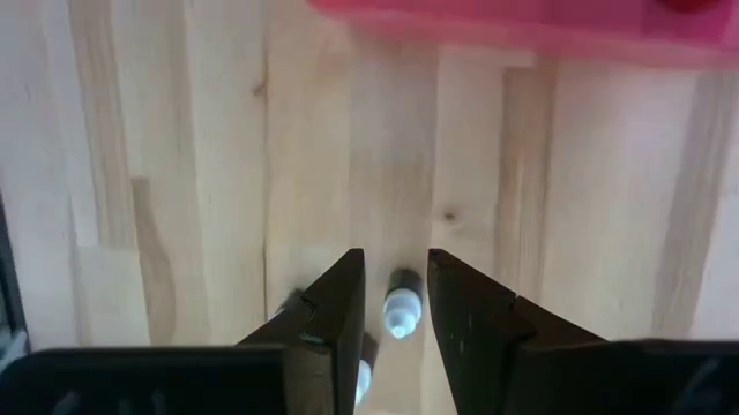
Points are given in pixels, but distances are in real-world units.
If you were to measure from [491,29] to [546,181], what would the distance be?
0.253 feet

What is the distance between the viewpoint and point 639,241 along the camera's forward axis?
0.18 meters

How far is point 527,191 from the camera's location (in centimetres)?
18.6

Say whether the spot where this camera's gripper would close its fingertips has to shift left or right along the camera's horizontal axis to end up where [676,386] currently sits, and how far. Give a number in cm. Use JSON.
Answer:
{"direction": "right", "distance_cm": 2.0}

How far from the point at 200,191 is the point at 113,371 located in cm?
19.6

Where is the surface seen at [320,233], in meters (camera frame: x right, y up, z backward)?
(-0.026, -0.015, -0.209)

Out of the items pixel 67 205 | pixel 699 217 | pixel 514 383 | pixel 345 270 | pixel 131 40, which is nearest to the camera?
pixel 514 383

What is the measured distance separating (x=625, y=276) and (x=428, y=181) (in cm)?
10.9

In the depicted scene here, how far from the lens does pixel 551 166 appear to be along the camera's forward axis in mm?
182

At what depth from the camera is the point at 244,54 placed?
0.20 metres

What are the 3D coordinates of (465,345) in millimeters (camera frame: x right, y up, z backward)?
(21, -30, -80)

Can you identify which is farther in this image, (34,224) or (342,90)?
(34,224)

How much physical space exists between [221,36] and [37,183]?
0.16 meters

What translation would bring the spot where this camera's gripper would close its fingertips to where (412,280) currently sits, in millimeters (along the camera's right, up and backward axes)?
(14, -22, -96)

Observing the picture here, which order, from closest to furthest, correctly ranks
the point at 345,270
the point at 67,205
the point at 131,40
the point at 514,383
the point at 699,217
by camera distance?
the point at 514,383 < the point at 345,270 < the point at 699,217 < the point at 131,40 < the point at 67,205

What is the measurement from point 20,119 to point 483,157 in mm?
273

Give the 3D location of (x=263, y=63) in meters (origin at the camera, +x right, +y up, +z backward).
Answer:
(-0.054, 0.074, -0.195)

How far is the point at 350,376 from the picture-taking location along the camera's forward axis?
0.241 ft

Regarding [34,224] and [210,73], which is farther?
[34,224]

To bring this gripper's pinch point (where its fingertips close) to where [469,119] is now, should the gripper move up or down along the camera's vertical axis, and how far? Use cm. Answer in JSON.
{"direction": "up", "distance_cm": 6.1}

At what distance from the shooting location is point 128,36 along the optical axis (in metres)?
0.20

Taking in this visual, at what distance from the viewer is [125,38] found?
20.5cm

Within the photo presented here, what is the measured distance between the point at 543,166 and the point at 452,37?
76mm

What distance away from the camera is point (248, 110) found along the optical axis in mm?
201

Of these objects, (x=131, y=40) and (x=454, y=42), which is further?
(x=131, y=40)

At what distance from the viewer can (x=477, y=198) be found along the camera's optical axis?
191 millimetres

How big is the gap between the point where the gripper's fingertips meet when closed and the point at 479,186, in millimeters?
97
